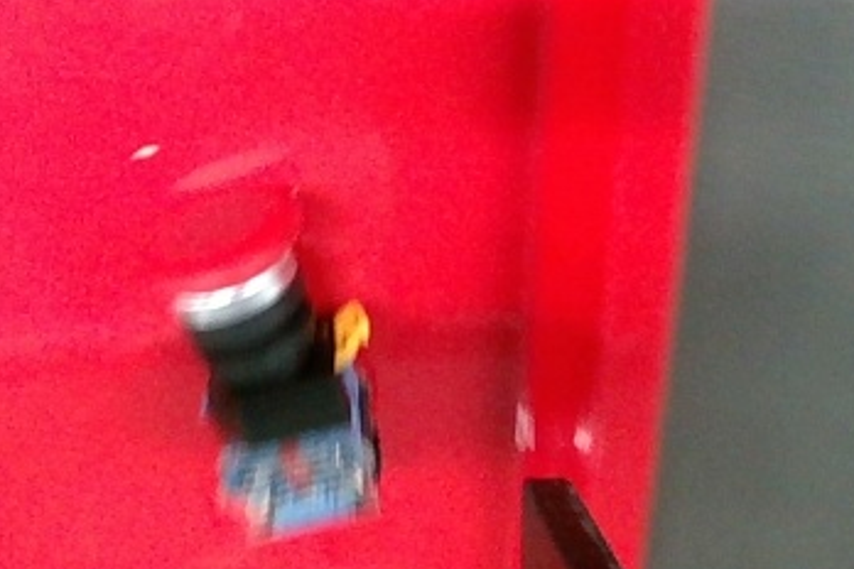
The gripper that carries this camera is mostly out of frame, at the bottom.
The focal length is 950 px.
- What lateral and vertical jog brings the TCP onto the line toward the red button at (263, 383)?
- right 0.1 centimetres; up 1.4 centimetres
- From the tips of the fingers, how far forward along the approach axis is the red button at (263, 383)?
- about 4.8 centimetres
